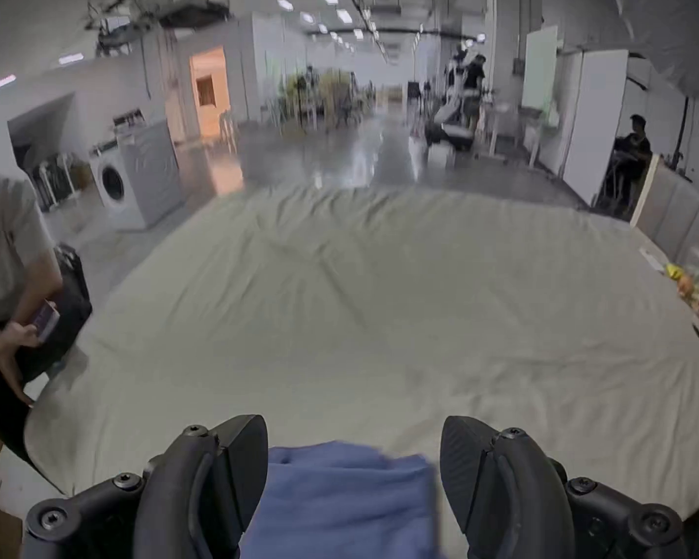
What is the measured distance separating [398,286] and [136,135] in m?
2.34

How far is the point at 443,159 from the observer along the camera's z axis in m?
2.90

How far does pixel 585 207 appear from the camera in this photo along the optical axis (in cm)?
221.9

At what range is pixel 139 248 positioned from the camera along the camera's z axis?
1722 millimetres

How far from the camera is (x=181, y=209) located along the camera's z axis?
7.471 feet

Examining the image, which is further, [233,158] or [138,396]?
[233,158]

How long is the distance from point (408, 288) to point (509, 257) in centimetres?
33.1

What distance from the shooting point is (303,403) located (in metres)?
0.38

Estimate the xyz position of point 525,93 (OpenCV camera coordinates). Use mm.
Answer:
(2523, -2751, 2950)

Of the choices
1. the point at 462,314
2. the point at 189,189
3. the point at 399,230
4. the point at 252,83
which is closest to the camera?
the point at 462,314

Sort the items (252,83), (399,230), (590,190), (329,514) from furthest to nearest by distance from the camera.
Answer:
1. (252,83)
2. (590,190)
3. (399,230)
4. (329,514)

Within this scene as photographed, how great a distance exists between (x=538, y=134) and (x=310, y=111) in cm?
451.6

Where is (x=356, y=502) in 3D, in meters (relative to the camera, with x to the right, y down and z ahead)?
(0.007, 0.251, 0.249)

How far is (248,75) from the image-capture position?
504.9 centimetres

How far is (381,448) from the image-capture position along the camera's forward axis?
0.32 m

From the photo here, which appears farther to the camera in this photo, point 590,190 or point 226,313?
point 590,190

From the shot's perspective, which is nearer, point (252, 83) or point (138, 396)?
point (138, 396)

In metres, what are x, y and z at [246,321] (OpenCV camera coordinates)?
(-0.199, 0.079, 0.510)

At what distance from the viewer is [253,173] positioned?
306.4cm

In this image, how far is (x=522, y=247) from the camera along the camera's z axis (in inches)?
28.48

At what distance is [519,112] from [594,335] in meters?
3.77

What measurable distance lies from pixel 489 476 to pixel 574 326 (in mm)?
605

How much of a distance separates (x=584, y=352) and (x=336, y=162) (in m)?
3.33
